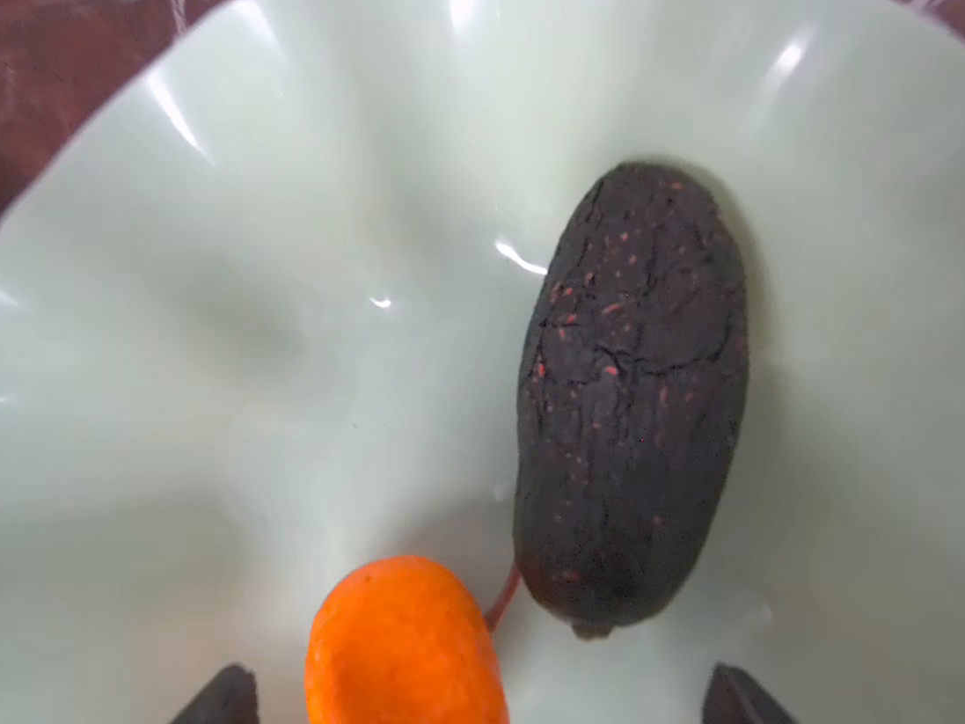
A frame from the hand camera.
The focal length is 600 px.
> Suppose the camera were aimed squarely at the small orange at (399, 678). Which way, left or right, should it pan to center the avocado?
right
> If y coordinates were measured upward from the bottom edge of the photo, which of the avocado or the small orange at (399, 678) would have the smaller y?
the small orange
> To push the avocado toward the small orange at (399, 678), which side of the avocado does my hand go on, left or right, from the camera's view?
right
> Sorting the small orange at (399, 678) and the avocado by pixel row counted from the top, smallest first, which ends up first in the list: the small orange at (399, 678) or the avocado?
the avocado
